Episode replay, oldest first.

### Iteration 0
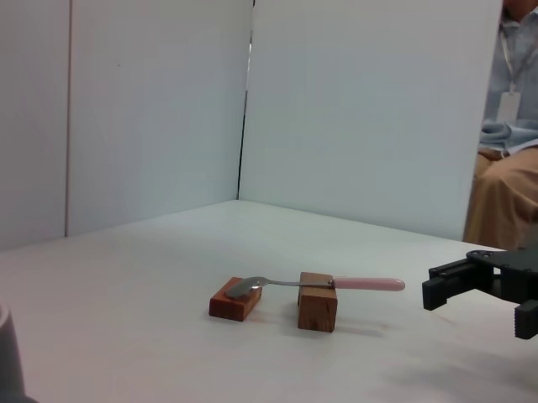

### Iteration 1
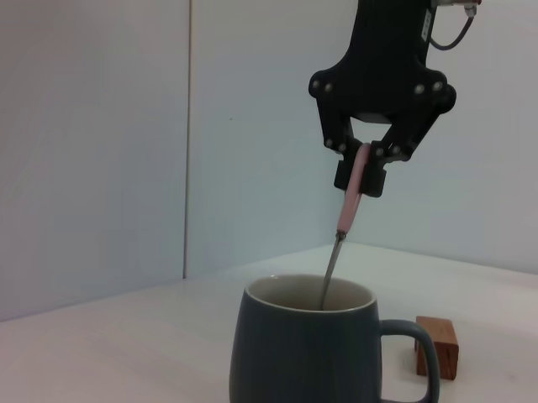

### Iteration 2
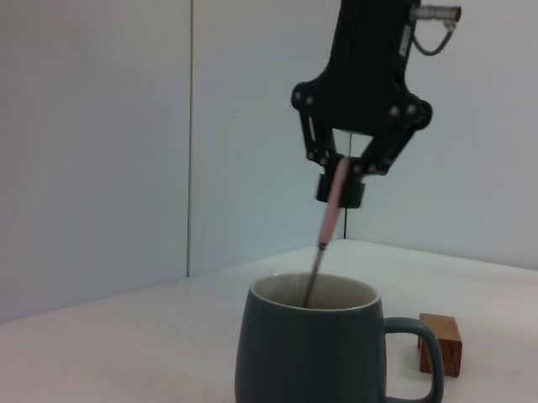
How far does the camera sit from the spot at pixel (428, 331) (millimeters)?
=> 299 mm
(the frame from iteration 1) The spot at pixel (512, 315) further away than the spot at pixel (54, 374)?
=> Yes
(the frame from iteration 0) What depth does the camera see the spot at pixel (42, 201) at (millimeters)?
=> 613 mm
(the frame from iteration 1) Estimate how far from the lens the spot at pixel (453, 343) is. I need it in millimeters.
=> 408 mm
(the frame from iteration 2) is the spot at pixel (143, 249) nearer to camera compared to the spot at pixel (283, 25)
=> Yes
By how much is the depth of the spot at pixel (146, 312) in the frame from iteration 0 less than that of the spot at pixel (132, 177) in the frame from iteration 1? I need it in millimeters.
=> 159 mm
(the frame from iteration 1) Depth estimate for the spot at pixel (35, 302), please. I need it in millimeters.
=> 530 mm
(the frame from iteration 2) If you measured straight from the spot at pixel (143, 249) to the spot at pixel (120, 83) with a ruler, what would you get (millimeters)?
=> 200 mm
